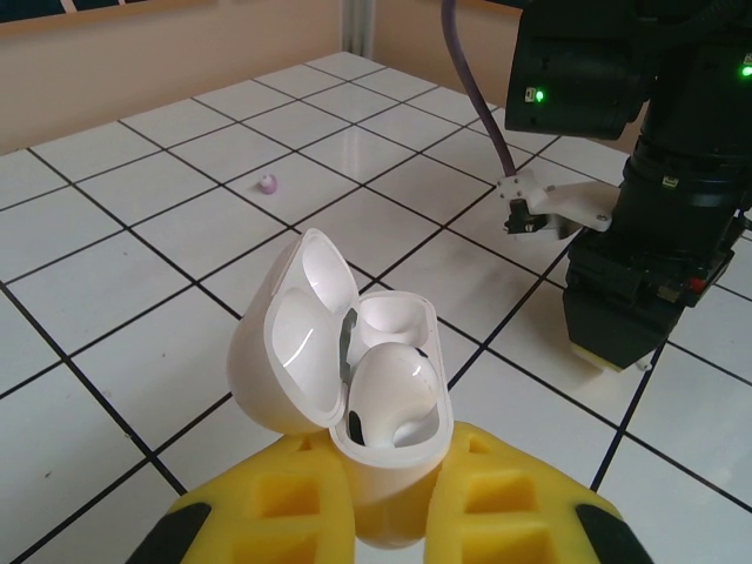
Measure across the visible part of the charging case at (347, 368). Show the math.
True size ≈ 4.6 cm
Opposite edges: (266, 279), (438, 467)
Size in the image = √((438 - 266)² + (467 - 279)²) = 255 px
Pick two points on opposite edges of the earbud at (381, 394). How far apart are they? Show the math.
True size ≈ 1.5 cm
Opposite edges: (350, 387), (434, 406)
Size in the image = √((434 - 350)² + (406 - 387)²) = 86 px
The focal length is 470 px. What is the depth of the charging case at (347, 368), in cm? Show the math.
Depth = focal length · true size / size in the image = 470 · 4.6 / 255 = 8.5 cm
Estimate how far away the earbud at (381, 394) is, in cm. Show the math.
Depth = focal length · true size / size in the image = 470 · 1.5 / 86 = 8.2 cm
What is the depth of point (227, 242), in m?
0.40
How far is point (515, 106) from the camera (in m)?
0.23
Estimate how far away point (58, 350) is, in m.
0.31
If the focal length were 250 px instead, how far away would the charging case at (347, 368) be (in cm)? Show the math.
Depth = focal length · true size / size in the image = 250 · 4.6 / 255 = 4.5 cm
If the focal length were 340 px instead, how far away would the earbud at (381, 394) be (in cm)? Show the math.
Depth = focal length · true size / size in the image = 340 · 1.5 / 86 = 5.9 cm
